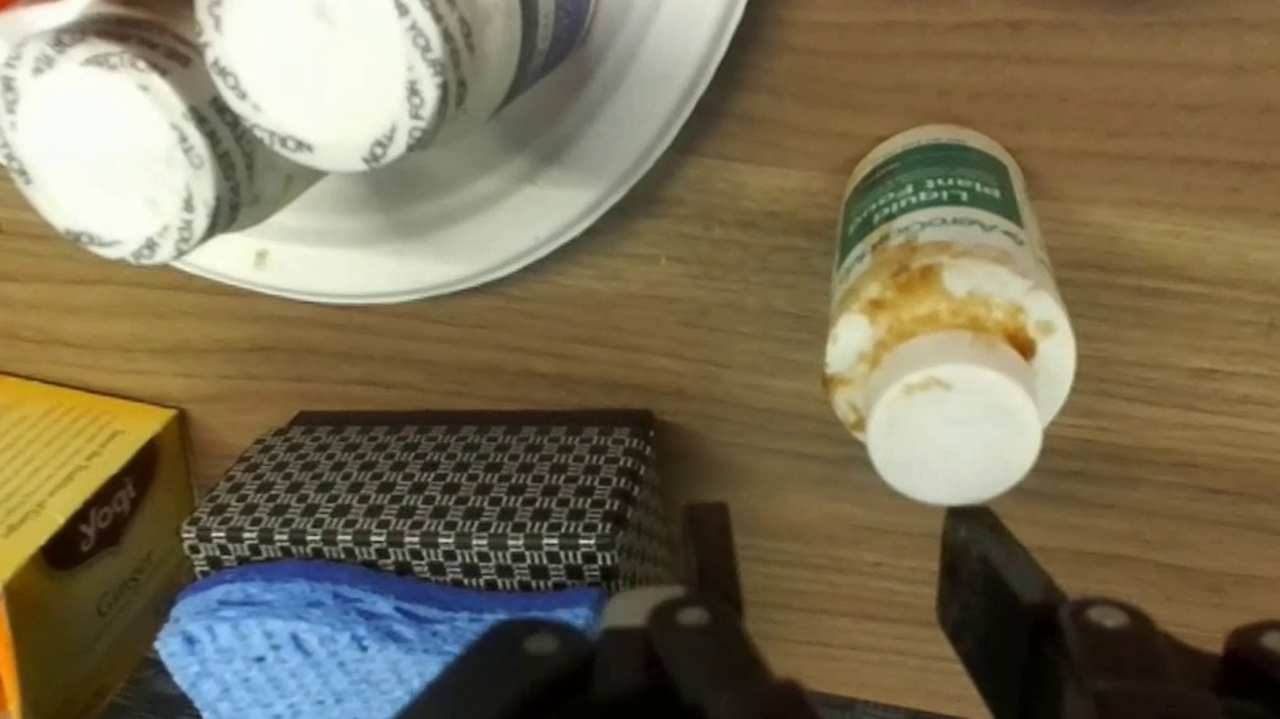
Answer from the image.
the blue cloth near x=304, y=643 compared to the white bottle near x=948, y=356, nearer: white bottle
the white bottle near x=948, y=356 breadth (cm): 3.8
